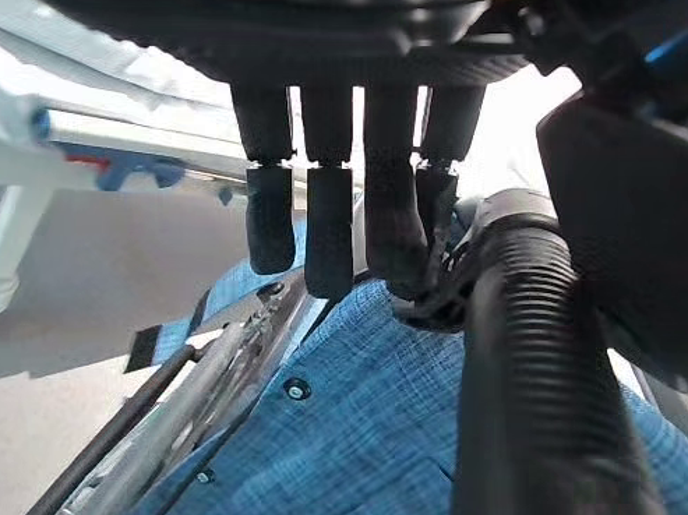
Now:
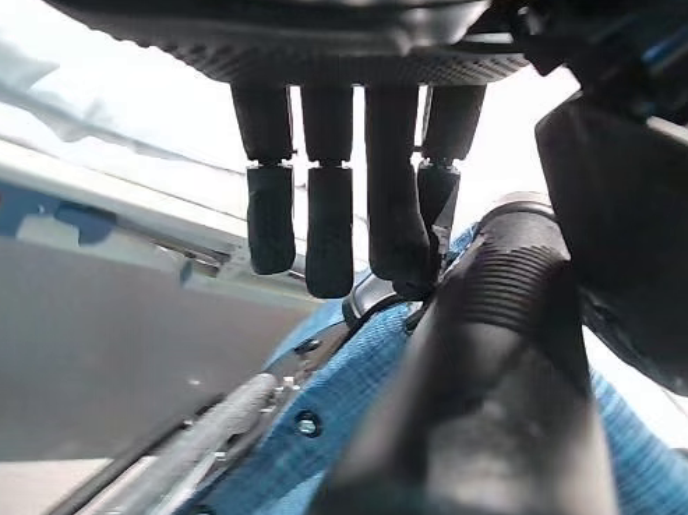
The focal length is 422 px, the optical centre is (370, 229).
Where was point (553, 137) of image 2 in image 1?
on the gripper
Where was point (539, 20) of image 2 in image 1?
on the gripper
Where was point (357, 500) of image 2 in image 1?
on the gripper
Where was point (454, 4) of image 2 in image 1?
on the gripper
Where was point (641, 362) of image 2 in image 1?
on the gripper
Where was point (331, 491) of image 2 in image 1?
on the gripper
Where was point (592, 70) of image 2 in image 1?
on the gripper
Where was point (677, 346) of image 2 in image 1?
on the gripper
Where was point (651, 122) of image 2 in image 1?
on the gripper
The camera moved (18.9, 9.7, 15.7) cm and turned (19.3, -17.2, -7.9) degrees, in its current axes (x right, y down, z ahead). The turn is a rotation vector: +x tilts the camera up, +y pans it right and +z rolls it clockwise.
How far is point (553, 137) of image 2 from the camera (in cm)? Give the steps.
Same point in image 1: it moves with the camera, so can't triangulate
Depth ≈ 7.2 cm
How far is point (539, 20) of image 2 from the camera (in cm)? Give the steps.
Same point in image 1: it moves with the camera, so can't triangulate
Depth ≈ 6.7 cm
